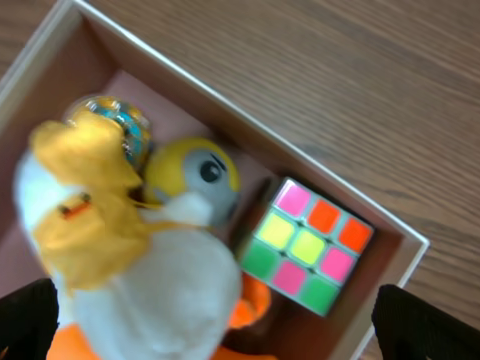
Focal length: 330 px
How far must the jaws travel forward to reach the level of the colour cube seen at (x=302, y=246), in inches? Format: JSON
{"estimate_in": 2.8}
need to line the fingers up with the rounded yellow toy seen at (x=189, y=165), which way, left or right? Format: JSON
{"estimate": "left"}
For the next grasp on the plush duck seen at (x=144, y=273), shift left or shift right? Format: JSON
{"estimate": "left"}
How far forward must the end effector still travel before its fingertips draw level with the rounded yellow toy seen at (x=189, y=165), in inches? Format: JSON
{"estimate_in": 3.6}
How much more forward travel do the fingers need to be level with the plush duck seen at (x=144, y=273), in inches? Format: JSON
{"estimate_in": 1.3}
